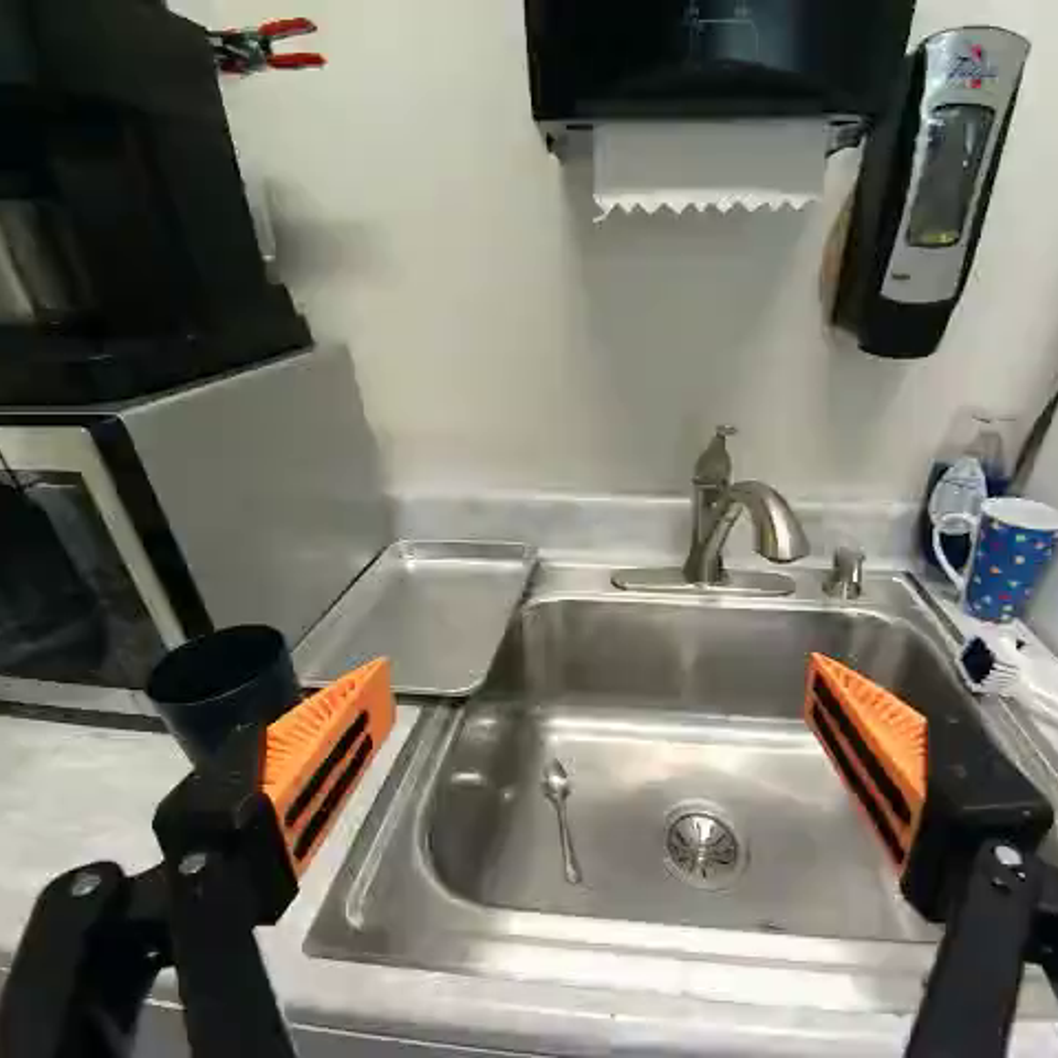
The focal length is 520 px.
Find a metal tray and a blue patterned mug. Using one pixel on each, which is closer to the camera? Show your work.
Metal tray: pixel (422, 613), depth ≈ 65.7 cm
Blue patterned mug: pixel (1012, 556), depth ≈ 56.9 cm
Compare the depths: 56.9 < 65.7
Closer: blue patterned mug
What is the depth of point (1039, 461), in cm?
61.7
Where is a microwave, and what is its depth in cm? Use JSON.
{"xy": [69, 549], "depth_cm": 39.2}
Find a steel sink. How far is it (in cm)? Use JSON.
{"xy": [620, 761], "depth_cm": 69.1}
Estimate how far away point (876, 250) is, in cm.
51.7
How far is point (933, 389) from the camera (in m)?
0.637
